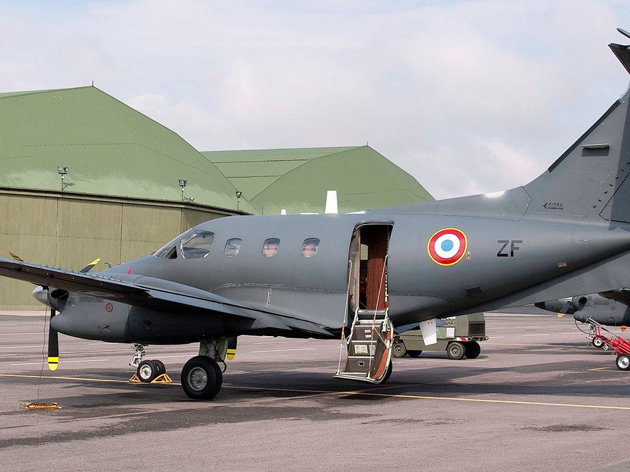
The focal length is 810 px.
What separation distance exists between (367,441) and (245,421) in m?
2.64

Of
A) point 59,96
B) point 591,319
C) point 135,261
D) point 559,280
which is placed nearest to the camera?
point 559,280

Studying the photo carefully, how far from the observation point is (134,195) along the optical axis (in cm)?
7107

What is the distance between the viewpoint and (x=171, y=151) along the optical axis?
264 ft

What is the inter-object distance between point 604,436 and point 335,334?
19.4ft

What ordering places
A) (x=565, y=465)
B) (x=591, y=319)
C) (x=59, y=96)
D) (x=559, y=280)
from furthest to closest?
(x=59, y=96) → (x=591, y=319) → (x=559, y=280) → (x=565, y=465)

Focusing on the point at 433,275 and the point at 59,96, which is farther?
the point at 59,96

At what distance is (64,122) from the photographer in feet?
242

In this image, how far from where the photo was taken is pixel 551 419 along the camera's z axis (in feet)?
43.2

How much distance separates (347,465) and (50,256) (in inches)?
2383

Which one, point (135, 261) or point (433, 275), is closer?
point (433, 275)

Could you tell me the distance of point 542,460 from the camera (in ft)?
31.6

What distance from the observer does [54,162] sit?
69243mm

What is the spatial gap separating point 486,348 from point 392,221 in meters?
18.1

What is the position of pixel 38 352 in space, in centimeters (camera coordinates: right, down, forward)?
(-937, 396, 2786)

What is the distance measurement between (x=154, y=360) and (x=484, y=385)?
25.3ft

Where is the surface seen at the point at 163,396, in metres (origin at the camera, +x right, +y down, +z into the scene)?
(-3.05, 3.23, 16.41)

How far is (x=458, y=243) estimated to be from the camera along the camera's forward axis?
15513 mm

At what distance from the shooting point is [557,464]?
30.8 ft

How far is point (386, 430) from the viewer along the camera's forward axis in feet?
39.7

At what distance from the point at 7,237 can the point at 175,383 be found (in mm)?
50902

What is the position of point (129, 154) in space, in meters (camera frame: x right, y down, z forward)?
(-16.85, -7.43, 74.73)

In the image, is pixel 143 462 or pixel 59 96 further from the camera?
pixel 59 96
